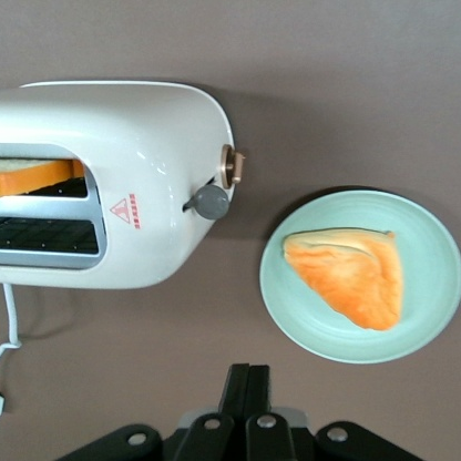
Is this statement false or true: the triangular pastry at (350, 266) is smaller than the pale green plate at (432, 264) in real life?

true

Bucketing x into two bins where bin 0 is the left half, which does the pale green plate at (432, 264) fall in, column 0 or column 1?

column 1

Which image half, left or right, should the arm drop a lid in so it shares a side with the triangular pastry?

right

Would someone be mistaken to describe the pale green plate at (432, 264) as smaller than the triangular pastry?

yes

